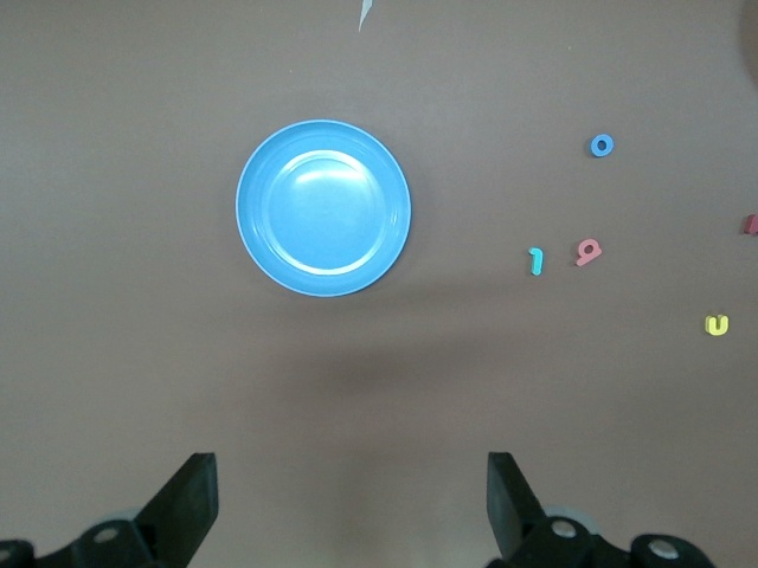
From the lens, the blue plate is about 531mm away.
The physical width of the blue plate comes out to 196mm.
